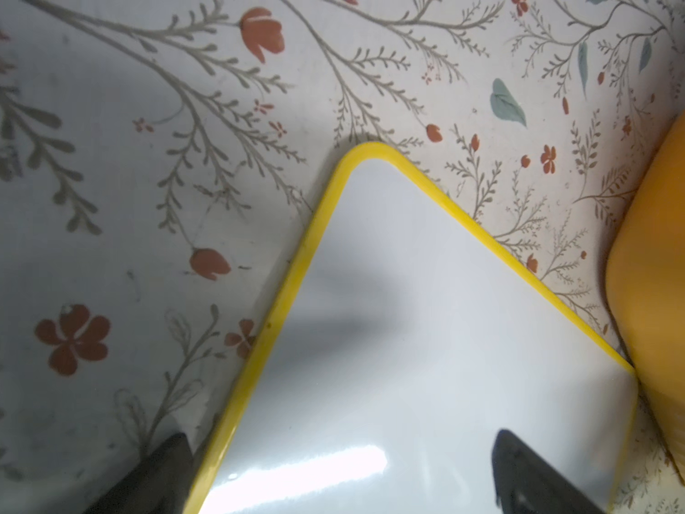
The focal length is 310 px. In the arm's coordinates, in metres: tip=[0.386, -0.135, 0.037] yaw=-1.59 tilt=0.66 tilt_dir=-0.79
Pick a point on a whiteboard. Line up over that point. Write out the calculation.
Whiteboard: pixel (419, 348)
Going straight down, the gripper lands at: (309, 415)
Error right in the picture ≈ 0.054 m
Error up in the picture ≈ 0.018 m
Picture right, in the arm's axes = (cos(yaw), sin(yaw)) = (cos(-1.59), sin(-1.59)) = (-0.019, -1.000)
Picture up, in the arm's axes = (-sin(yaw), cos(yaw)) = (1.000, -0.019)
Move = error right × picture right + error up × picture up = 0.054 × (-0.019, -1.000) + 0.018 × (1.000, -0.019) = (0.017, -0.054) m
Goal = tip + move = (0.386, -0.135) + (0.017, -0.054) = (0.403, -0.189) m
Length of the move = √(0.017² + (-0.054)²) = 0.057 m
Lined up before moving (within 0.02 m)? 0.057 ≥ 0.02, so no
